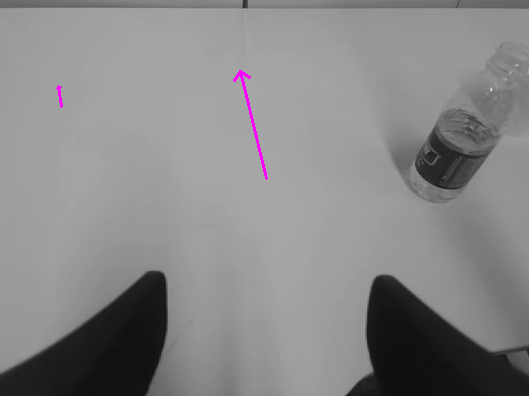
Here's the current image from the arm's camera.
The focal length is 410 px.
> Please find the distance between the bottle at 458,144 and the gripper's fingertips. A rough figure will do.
13 inches
